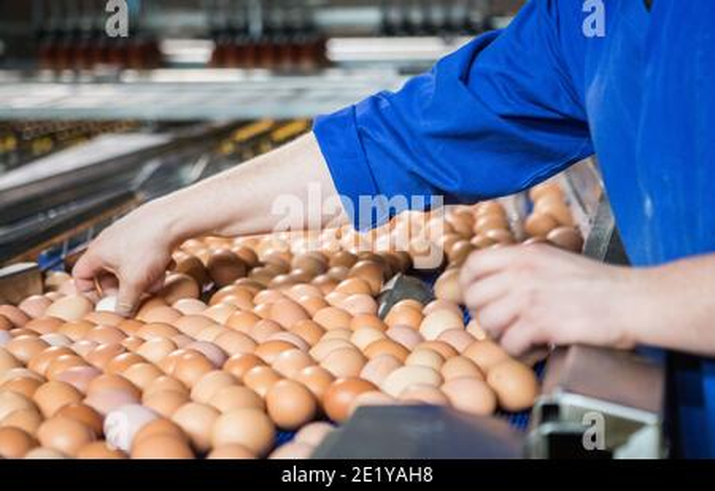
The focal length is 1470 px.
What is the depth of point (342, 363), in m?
1.361
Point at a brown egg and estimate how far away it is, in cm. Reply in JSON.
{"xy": [162, 448], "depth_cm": 116.9}
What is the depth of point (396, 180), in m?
1.572
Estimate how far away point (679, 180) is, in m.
1.216
